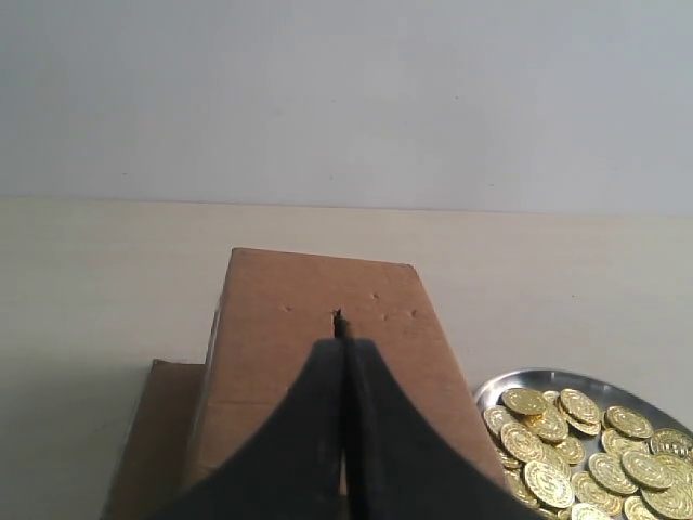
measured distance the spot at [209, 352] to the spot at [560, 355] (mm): 348
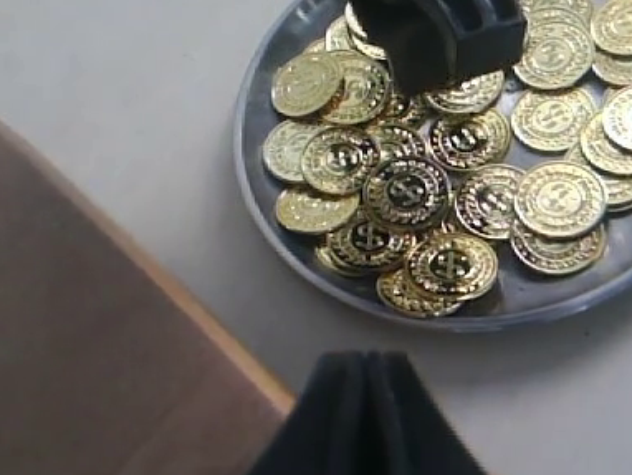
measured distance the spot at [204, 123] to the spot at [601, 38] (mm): 179
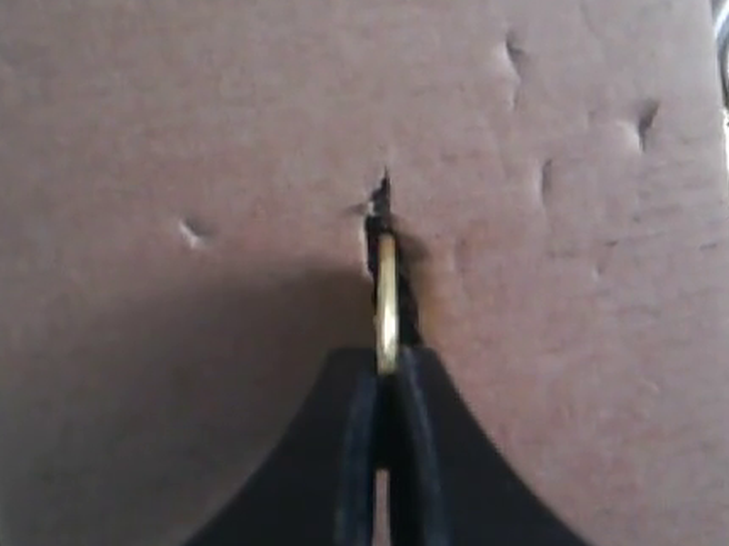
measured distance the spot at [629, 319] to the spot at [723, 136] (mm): 37
